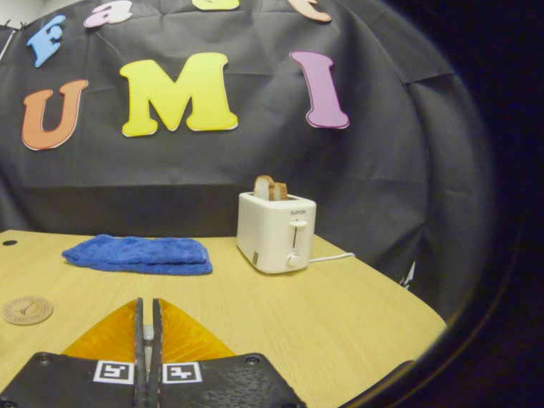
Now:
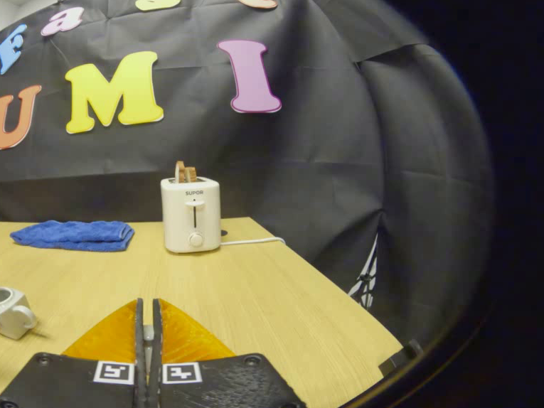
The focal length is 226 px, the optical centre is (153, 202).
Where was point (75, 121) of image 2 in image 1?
[133, 122]
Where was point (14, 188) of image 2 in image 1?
[55, 195]
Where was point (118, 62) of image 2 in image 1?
[183, 61]
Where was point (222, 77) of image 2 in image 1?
[295, 89]
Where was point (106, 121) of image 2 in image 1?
[172, 126]
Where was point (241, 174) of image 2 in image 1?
[311, 189]
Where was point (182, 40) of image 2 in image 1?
[247, 45]
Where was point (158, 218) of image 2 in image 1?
[228, 233]
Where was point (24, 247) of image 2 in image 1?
[83, 269]
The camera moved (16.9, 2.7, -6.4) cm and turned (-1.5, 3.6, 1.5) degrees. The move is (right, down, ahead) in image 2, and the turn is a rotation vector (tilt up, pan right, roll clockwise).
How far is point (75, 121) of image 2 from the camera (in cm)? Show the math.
In image 1: (133, 122)
Lens distortion: too large to triangulate
Estimated depth ≈ 73.1 cm
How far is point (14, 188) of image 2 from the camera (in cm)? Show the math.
In image 1: (55, 195)
Lens distortion: too large to triangulate
Estimated depth ≈ 80.9 cm
